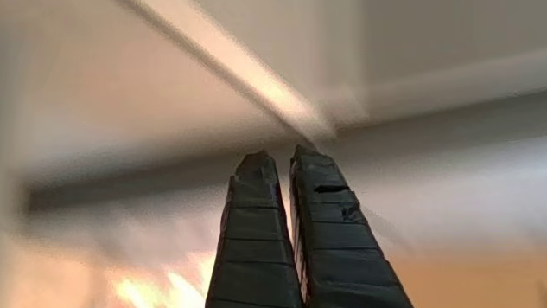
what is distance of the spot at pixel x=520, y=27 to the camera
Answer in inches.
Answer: Depth: 27.5 in.
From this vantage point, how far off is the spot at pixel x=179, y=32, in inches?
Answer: Maybe 23.5 in.
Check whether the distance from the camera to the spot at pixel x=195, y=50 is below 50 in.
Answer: yes
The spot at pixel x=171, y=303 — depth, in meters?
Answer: 1.422 m, roughly.
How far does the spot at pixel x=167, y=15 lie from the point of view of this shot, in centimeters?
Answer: Maybe 55.9 cm.
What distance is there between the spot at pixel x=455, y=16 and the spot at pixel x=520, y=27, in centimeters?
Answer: About 7.7 cm.
